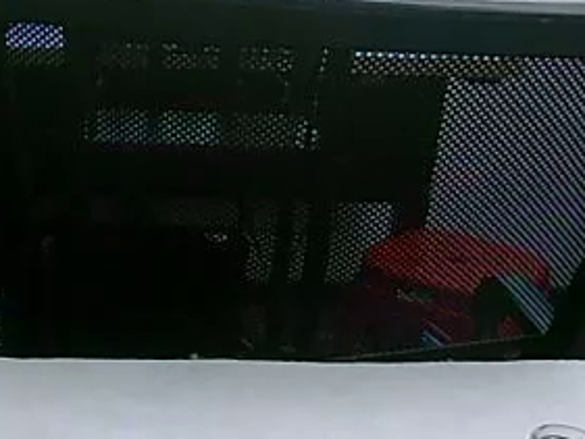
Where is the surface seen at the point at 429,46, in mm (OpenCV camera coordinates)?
(70, -90, 515)

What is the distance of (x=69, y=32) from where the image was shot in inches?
20.45

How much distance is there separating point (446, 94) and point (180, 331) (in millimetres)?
250

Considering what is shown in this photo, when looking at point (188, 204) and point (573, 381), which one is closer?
point (573, 381)

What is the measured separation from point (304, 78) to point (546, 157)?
16.7cm

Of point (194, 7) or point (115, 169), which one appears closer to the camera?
point (194, 7)

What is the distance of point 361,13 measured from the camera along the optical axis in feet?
1.625

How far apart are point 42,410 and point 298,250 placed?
25.3 centimetres

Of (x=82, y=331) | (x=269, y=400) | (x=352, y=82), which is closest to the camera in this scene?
(x=269, y=400)

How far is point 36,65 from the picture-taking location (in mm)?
543

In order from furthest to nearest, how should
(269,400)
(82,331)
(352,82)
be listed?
(82,331)
(352,82)
(269,400)

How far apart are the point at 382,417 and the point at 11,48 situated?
296 millimetres

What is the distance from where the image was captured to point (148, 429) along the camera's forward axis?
0.415 m

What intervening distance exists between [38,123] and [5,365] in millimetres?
177

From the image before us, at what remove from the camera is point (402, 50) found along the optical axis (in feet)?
1.700

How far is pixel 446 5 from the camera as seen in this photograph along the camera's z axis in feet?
1.627

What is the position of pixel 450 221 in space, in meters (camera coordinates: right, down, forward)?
(0.102, 0.002, 0.632)

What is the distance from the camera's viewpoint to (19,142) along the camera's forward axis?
582 mm

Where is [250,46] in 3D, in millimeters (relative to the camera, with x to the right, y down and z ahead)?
(-23, -93, 516)

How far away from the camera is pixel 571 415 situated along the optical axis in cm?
47.0

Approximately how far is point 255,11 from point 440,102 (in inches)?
5.11

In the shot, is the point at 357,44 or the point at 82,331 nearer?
the point at 357,44

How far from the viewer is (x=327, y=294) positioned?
2.148 ft
